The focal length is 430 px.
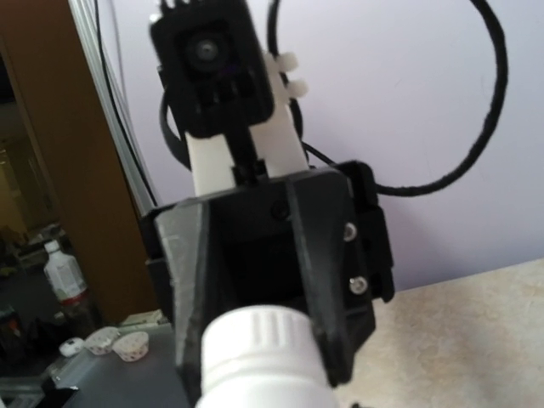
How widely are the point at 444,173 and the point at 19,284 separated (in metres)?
4.283

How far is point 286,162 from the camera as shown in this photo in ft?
0.614

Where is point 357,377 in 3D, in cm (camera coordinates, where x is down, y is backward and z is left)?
(22.2, -52.7, -11.5)

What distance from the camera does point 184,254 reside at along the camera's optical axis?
136 millimetres

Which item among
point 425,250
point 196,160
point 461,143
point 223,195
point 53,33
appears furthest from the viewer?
point 53,33

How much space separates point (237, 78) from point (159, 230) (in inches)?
2.41

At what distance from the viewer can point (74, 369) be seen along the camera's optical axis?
757 mm

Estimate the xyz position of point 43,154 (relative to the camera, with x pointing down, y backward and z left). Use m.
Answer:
(-0.183, -1.474, 0.819)

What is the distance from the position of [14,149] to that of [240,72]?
5.256 meters

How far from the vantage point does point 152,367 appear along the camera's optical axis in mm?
697

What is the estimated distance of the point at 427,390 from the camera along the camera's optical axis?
0.460m

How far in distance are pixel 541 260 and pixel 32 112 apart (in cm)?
158.2

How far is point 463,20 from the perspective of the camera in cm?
60.8

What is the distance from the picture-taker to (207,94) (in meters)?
0.153

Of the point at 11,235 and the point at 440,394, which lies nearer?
the point at 440,394

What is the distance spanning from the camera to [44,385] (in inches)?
27.33

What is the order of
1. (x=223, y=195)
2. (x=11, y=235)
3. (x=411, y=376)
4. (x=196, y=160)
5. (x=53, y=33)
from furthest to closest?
(x=11, y=235)
(x=53, y=33)
(x=411, y=376)
(x=196, y=160)
(x=223, y=195)

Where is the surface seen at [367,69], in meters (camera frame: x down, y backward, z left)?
(-0.214, -0.663, -0.159)

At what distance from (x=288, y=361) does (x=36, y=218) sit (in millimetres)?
5336

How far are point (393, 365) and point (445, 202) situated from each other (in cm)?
30.5

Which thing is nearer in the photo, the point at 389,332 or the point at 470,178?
the point at 389,332

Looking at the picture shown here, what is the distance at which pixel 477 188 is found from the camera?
26.78 inches

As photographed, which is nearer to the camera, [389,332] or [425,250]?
[389,332]
